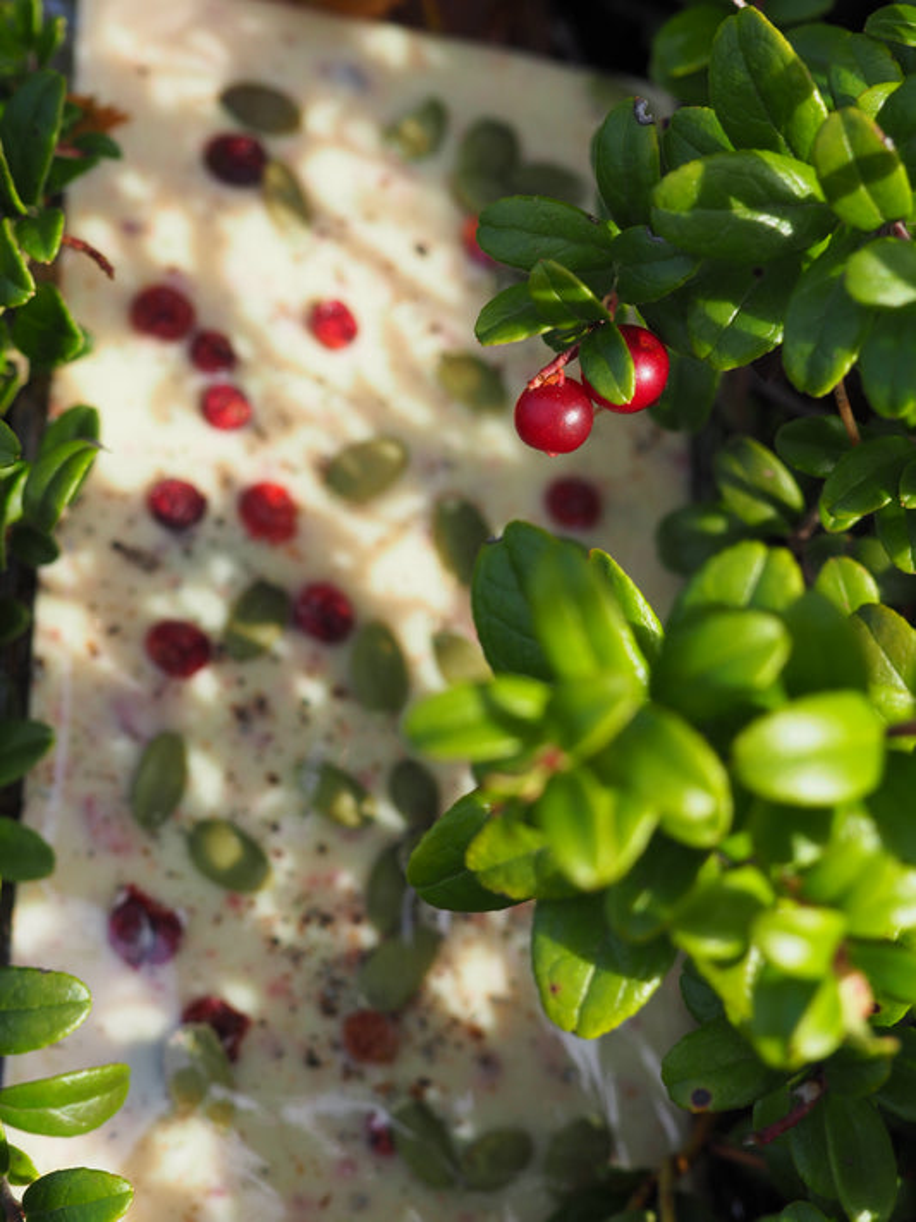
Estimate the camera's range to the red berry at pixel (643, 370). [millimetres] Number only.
170
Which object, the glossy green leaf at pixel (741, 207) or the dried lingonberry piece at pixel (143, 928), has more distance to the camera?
dried lingonberry piece
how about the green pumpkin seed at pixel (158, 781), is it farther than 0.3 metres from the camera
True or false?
false
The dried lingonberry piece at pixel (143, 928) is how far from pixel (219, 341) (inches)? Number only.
3.0
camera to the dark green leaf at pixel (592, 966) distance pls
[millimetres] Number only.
153
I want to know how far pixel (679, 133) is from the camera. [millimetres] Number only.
170
